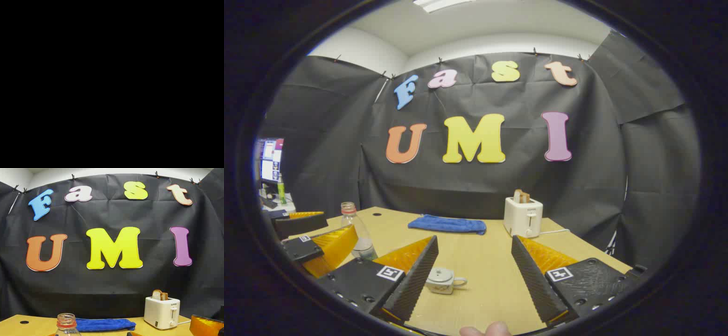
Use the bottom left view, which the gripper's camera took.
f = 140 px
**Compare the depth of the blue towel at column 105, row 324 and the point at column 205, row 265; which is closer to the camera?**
the blue towel at column 105, row 324

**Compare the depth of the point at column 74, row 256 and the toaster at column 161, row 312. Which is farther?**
the point at column 74, row 256

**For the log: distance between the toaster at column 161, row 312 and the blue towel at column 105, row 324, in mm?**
267 mm

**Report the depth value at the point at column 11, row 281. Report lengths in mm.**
674 mm

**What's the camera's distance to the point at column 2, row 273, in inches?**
26.4 in

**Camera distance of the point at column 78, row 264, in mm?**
742 mm

